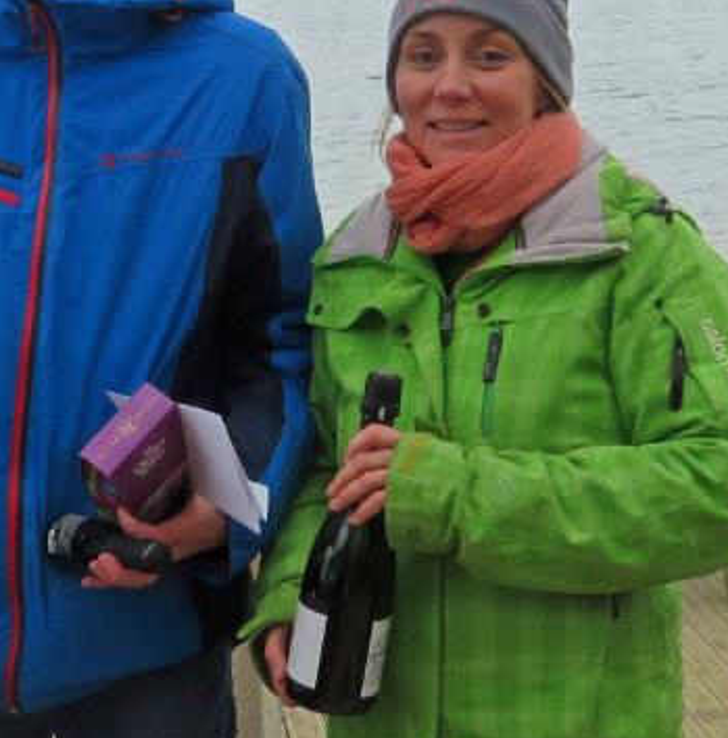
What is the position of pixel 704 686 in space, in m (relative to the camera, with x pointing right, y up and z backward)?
(0.90, -0.84, -5.37)

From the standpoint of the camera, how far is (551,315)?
6.85 feet

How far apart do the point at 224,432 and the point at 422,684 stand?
346 millimetres

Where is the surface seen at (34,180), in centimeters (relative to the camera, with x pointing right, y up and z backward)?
(-37, 21, -220)

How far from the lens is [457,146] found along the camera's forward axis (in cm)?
216

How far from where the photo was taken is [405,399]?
214 centimetres

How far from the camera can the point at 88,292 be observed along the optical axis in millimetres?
2195

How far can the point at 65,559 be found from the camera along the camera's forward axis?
87.1 inches

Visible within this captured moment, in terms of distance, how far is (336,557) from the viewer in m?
2.20

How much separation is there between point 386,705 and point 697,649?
3.57 metres

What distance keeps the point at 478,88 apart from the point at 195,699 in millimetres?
780

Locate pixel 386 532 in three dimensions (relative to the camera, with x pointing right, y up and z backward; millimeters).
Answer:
(24, -171, -2105)

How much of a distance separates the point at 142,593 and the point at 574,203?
66 centimetres

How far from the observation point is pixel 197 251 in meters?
2.22

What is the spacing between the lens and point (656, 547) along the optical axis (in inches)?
80.5

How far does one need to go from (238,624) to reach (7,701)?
0.96 feet

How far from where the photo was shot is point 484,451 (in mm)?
2076

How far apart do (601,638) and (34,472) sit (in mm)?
644
